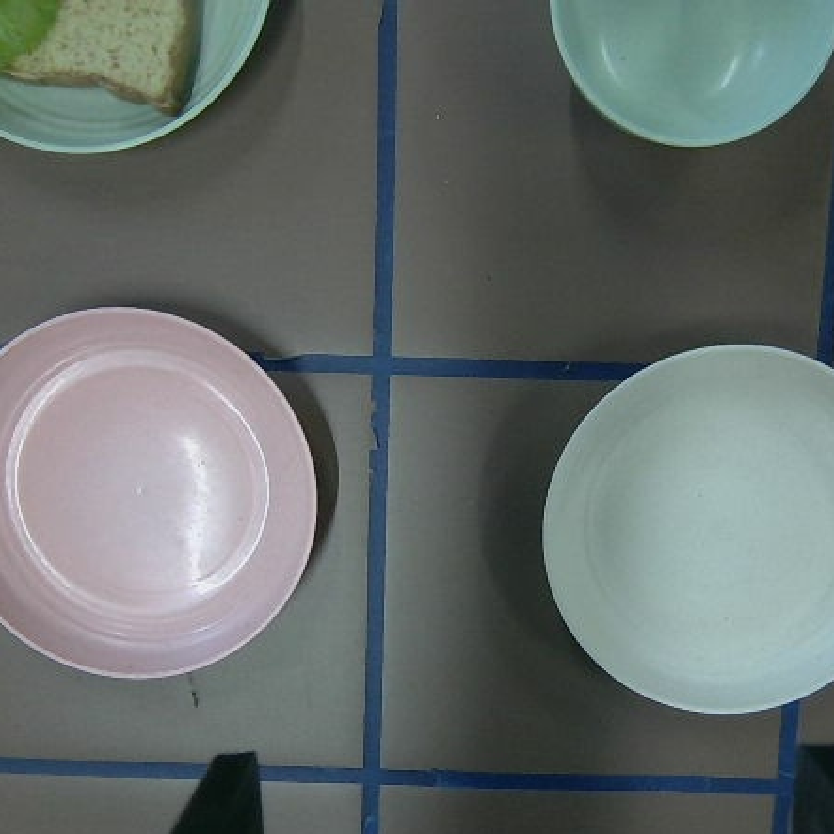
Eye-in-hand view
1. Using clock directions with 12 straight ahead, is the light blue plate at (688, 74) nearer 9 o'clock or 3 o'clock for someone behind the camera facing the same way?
3 o'clock
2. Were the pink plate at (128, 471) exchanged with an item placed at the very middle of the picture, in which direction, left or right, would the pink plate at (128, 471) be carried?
right
